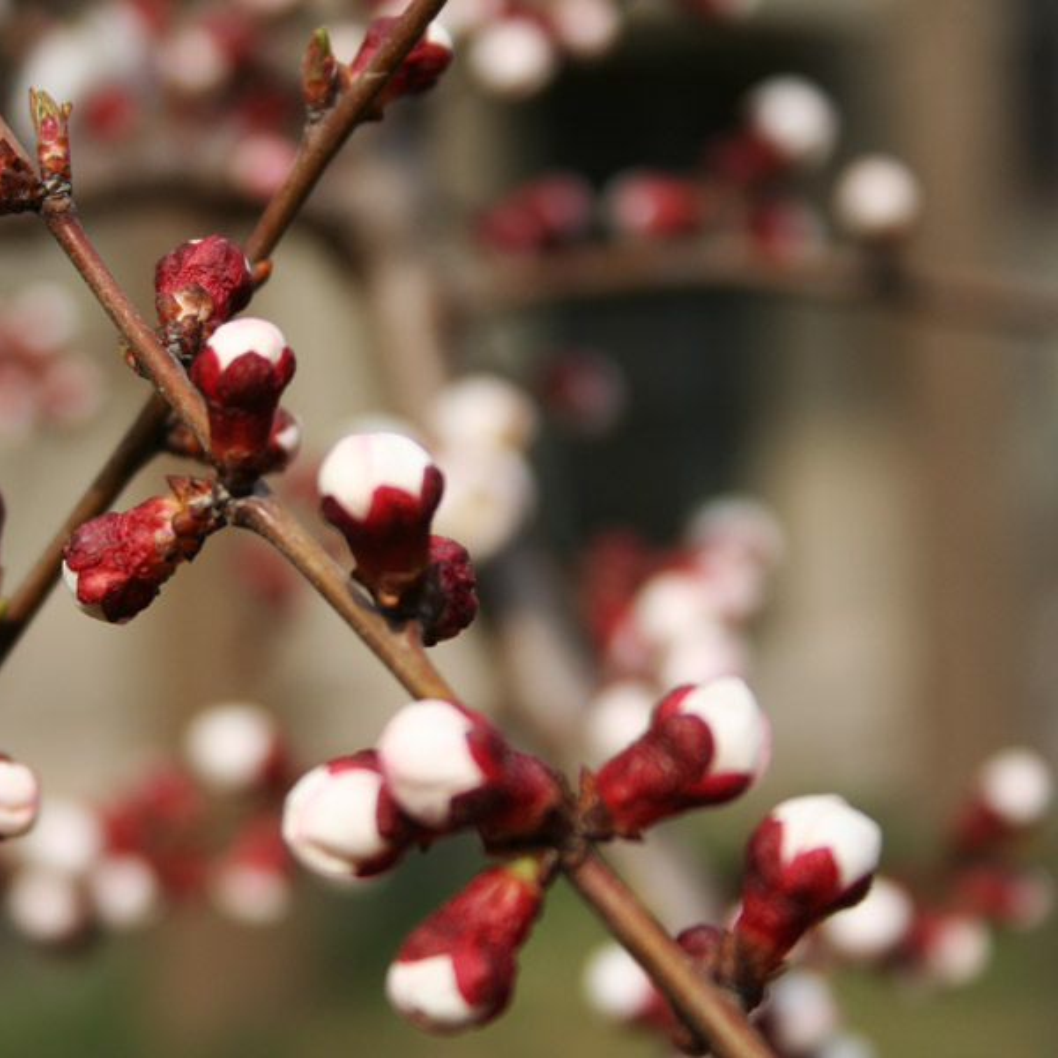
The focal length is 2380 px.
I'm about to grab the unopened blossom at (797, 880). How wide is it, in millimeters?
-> 7 millimeters
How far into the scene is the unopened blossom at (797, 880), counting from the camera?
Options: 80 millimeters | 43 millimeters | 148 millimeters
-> 148 millimeters
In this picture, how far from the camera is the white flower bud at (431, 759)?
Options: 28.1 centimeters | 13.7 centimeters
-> 13.7 centimeters
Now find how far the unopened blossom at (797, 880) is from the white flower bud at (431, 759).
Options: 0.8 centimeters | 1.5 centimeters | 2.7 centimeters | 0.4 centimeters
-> 2.7 centimeters
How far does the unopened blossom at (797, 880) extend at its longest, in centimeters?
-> 1.3 centimeters
